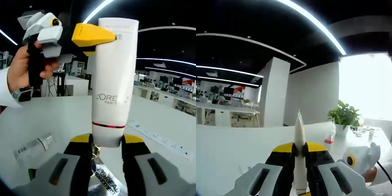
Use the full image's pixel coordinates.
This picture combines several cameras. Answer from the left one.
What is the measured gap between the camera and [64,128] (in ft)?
0.83

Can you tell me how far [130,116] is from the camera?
38.4cm

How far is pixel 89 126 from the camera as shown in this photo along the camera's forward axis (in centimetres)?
28.5

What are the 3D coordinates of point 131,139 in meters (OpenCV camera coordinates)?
(0.039, 0.049, 0.088)

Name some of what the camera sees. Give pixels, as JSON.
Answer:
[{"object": "small clear bottle", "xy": [34, 149]}]

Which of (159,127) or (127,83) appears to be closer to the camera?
(127,83)

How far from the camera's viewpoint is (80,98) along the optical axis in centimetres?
59.4

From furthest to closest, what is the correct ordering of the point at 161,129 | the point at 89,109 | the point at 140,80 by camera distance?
the point at 140,80 > the point at 89,109 > the point at 161,129

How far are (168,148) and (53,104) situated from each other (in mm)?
552

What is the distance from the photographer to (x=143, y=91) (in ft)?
8.82

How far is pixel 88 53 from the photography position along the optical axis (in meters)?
0.12

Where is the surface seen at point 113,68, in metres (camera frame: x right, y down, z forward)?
(0.015, -0.029, 0.080)

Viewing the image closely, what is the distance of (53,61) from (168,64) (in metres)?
5.82

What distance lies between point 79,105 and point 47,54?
0.39 metres

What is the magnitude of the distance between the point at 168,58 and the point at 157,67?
1.19 metres

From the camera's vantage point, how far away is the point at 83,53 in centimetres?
11.8

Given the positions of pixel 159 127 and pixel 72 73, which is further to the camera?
pixel 72 73

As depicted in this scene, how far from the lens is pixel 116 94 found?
84 millimetres
